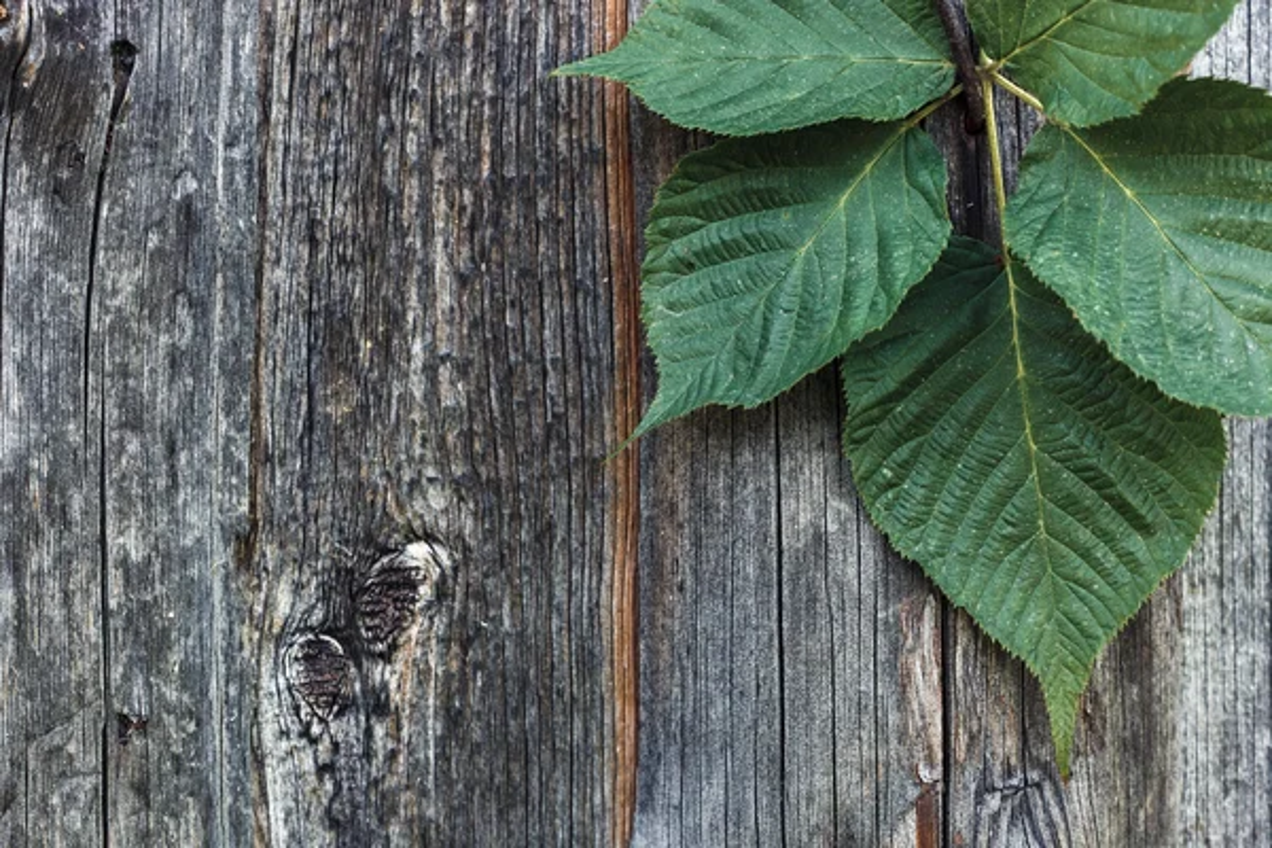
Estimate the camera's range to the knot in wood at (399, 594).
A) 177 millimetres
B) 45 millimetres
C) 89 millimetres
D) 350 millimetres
D
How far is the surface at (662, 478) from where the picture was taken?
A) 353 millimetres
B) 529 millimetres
A
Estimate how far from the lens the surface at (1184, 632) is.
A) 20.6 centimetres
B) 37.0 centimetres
B
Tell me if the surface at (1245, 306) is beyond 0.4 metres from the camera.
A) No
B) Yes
A
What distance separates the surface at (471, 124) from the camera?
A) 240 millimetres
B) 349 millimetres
B
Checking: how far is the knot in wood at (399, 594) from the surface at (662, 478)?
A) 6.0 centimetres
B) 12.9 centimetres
A
